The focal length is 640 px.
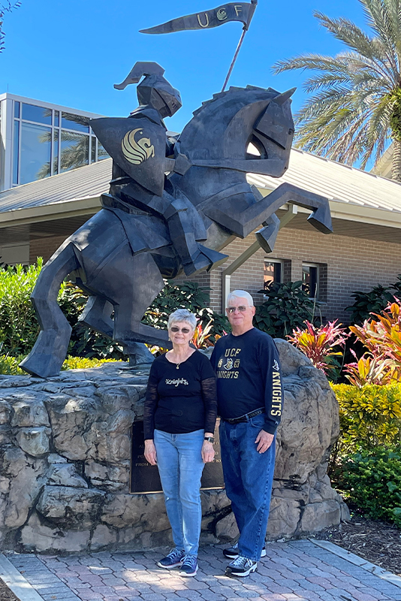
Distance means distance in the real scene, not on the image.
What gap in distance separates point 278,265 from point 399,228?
9.04 feet

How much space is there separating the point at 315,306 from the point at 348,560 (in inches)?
383

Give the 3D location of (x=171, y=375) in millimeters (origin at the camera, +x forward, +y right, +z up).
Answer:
(4246, -191, -494)

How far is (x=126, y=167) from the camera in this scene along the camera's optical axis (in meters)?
5.36

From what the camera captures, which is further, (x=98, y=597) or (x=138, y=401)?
(x=138, y=401)

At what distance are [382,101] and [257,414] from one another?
1648 cm

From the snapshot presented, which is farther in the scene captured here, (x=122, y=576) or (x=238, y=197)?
(x=238, y=197)

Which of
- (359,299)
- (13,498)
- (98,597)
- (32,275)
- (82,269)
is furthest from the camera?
(359,299)

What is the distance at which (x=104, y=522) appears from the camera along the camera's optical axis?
472 cm

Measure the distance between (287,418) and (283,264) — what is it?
378 inches

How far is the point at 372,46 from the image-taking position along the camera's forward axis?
59.3 ft

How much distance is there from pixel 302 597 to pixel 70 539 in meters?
1.69

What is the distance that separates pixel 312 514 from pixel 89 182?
33.5ft

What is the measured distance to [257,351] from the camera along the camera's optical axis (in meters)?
4.36

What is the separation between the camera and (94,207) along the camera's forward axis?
37.2ft

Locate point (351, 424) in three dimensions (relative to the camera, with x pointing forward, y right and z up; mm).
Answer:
(6758, 1584, -1308)

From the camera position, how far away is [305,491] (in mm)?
5430

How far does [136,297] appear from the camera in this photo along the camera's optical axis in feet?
18.0

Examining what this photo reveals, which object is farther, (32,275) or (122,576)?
(32,275)

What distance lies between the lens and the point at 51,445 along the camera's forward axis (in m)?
4.73

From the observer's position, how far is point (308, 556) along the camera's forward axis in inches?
190

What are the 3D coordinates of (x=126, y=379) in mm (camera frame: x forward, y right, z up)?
(5312, -612, -655)

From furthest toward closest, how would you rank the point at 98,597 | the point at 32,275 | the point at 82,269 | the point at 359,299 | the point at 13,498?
the point at 359,299
the point at 32,275
the point at 82,269
the point at 13,498
the point at 98,597
